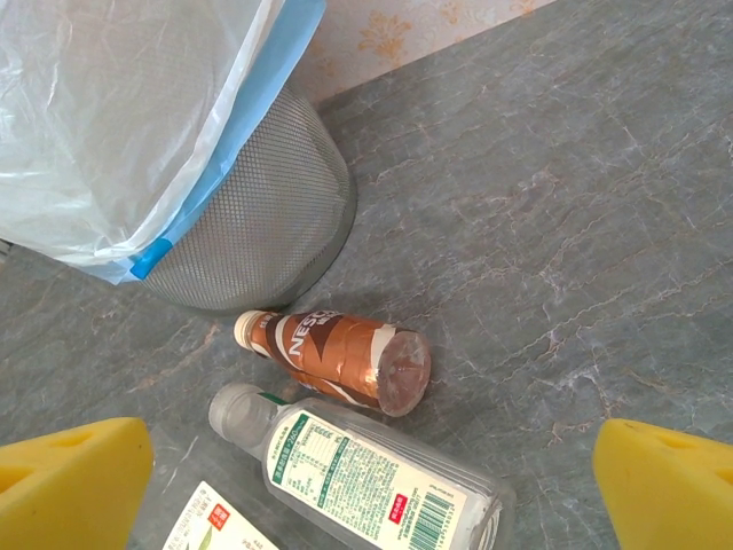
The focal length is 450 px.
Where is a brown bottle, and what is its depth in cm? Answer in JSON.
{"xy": [362, 361], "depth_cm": 25.7}
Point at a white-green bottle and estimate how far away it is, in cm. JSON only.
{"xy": [375, 487], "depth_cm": 22.0}
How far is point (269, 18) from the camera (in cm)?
25.5
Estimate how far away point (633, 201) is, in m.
0.30
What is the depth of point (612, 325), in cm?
27.1
